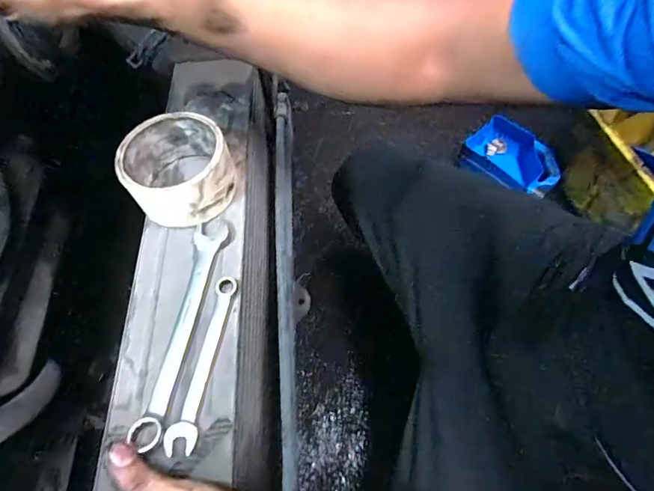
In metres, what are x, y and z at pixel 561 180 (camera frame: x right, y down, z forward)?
(0.548, -0.153, 0.988)

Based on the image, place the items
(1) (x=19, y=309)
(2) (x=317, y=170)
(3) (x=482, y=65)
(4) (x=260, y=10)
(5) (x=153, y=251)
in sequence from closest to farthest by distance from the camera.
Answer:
(4) (x=260, y=10) < (3) (x=482, y=65) < (5) (x=153, y=251) < (1) (x=19, y=309) < (2) (x=317, y=170)

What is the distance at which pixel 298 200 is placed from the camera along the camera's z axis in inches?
41.34

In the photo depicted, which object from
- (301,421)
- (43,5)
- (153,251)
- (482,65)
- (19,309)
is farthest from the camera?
(301,421)

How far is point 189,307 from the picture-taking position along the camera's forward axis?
336 mm

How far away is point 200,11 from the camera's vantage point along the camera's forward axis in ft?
0.945

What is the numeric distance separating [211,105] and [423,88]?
227mm

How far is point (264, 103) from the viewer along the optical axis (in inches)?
18.94

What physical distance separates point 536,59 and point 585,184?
822 mm

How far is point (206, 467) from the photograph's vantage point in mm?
280

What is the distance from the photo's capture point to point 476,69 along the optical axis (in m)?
0.335

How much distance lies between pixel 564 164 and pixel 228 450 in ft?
3.212

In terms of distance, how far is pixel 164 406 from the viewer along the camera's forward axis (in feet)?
0.962

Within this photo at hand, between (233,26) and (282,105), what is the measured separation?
0.198m

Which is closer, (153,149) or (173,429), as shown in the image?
(173,429)

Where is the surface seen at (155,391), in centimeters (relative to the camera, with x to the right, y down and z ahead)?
(-12.2, 10.4, 30.1)

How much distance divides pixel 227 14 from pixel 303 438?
0.693 m

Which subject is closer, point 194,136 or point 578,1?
point 578,1

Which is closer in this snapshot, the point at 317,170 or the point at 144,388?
the point at 144,388

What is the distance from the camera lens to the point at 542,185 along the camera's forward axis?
39.57 inches

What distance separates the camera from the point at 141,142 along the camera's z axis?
1.211 ft

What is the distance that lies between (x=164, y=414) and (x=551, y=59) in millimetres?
351

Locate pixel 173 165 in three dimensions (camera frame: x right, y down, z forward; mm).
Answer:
(-148, -77, 410)
